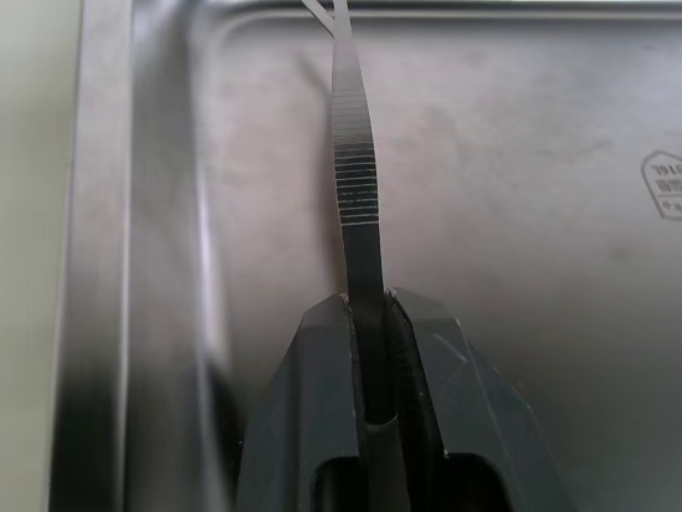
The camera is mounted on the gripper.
**Question:** i need the depth for the tray floor located at (519, 147)
a) 254 mm
b) 140 mm
**Answer:** b) 140 mm

**Question:** Which is nearer to us in this shot, the tweezers located at (354, 196) or the surface at (495, 174)?
a) the surface at (495, 174)
b) the tweezers located at (354, 196)
**Answer:** b) the tweezers located at (354, 196)

**Question:** Could you work out the distance between the tray floor located at (519, 147) and the tweezers located at (354, 196)?
a) 104 mm
b) 68 mm
c) 44 mm
**Answer:** b) 68 mm

**Question:** Which is closer to the camera if you compare the surface at (215, 83) and the surface at (261, 455)?
a) the surface at (215, 83)
b) the surface at (261, 455)
**Answer:** b) the surface at (261, 455)

**Question:** Please tell me whether the surface at (278, 378) or the surface at (273, 0) is farther from the camera.
a) the surface at (273, 0)
b) the surface at (278, 378)
**Answer:** a) the surface at (273, 0)

**Question:** depth from camera for the surface at (261, 45)
a) 73 mm
b) 137 mm
**Answer:** b) 137 mm

**Question:** What's the range from the camera to the surface at (549, 249)?
a) 223 mm
b) 124 mm
c) 69 mm
d) 403 mm
**Answer:** b) 124 mm

